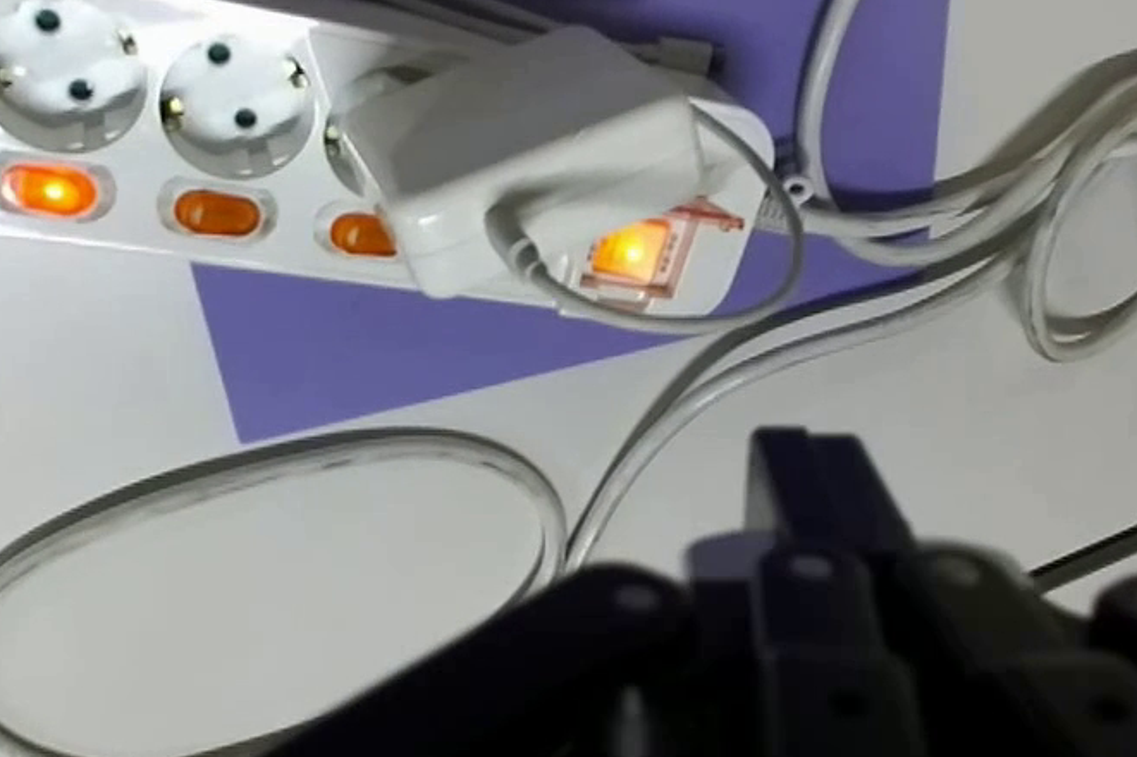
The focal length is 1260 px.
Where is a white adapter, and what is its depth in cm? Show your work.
Pixel: (530, 148)
Endpoints: (382, 211), (685, 94)
Size in pixels = √((685 − 382)² + (211 − 94)²) = 325 px
Physical size ≈ 7.3 cm
Distance from the camera = focal length × physical size ÷ size in pixels = 1260 × 7.3 ÷ 325 = 28.3 cm
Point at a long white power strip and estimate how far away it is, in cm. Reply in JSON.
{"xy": [965, 238], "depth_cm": 45.7}
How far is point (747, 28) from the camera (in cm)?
40.4
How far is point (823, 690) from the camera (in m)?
0.10
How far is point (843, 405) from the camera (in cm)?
50.0
